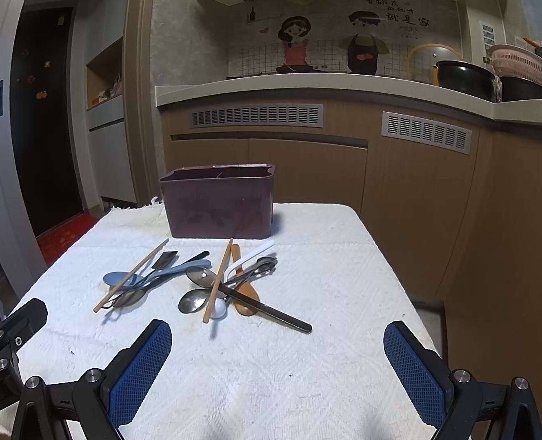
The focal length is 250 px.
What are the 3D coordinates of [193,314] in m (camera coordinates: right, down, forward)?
(-0.089, 0.105, 0.261)

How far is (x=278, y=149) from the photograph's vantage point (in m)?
0.896

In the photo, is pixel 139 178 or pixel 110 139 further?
pixel 110 139

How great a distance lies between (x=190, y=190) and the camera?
385 millimetres

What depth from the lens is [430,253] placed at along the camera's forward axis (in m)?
0.761

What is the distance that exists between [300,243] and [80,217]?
7.980ft

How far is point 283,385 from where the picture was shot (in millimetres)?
180

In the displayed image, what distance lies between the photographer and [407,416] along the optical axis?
13.5 centimetres

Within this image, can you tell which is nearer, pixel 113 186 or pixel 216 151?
pixel 216 151

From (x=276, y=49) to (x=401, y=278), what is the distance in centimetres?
139.5

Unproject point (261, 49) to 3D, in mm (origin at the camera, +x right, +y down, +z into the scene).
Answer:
(-62, -1064, 1299)

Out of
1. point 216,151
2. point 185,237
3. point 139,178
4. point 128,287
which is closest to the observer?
point 128,287

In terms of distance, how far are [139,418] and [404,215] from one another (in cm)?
86.2

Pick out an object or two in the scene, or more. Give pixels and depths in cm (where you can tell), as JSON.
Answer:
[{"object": "white cloth", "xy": [276, 378], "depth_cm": 18.7}, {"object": "brown wooden spoon", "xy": [246, 290], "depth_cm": 28.8}, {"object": "pink strainer", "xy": [521, 66]}, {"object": "black-handled utensil", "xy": [276, 315], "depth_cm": 25.0}, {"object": "dark purple utensil box", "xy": [218, 202], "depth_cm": 39.0}, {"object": "wooden chopstick", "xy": [129, 274], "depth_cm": 30.0}]

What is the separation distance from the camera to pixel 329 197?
87.4 cm

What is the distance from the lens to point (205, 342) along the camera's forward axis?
22.4 cm

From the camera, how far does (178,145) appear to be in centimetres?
111.4

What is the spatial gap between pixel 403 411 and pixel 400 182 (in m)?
0.727
